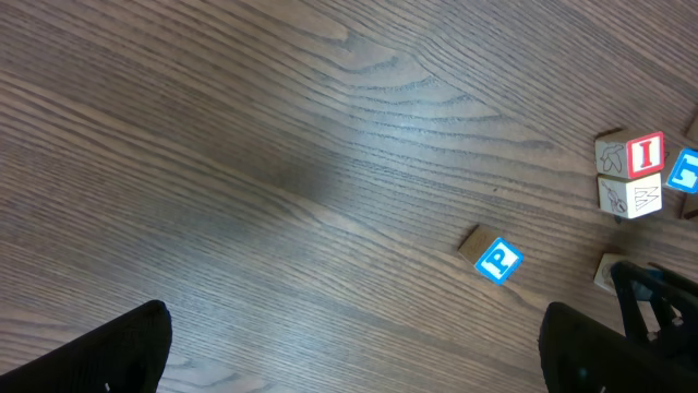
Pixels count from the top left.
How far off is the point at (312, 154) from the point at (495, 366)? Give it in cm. 26.2
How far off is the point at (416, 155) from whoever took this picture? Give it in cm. 27.4
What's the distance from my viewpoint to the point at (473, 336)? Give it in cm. 32.1
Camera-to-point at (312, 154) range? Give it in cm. 26.2
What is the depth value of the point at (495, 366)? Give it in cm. 33.2
